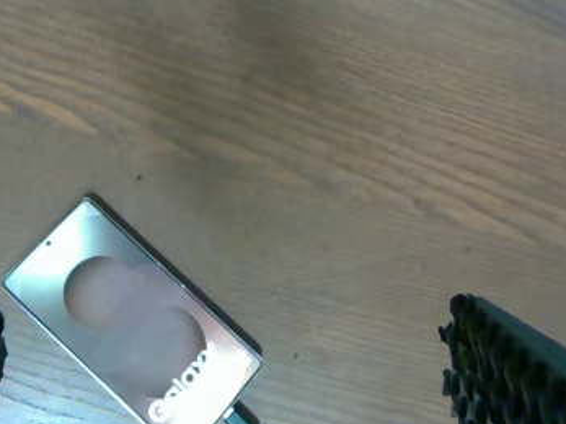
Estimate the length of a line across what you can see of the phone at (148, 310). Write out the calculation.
Physical size ≈ 8.1 cm
Edge pixels: (90, 372), (180, 277)
Size in pixels = √((180 - 90)² + (372 - 277)²) = 131 px
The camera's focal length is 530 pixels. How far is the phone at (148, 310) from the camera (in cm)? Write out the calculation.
Depth = focal length × physical size / size in pixels = 530 × 8.1 / 131 = 32.8 cm
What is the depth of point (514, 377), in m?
0.075
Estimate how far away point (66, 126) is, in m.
0.376
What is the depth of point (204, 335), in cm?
34.7
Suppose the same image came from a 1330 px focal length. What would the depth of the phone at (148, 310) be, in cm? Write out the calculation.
Depth = focal length × physical size / size in pixels = 1330 × 8.1 / 131 = 82.2 cm
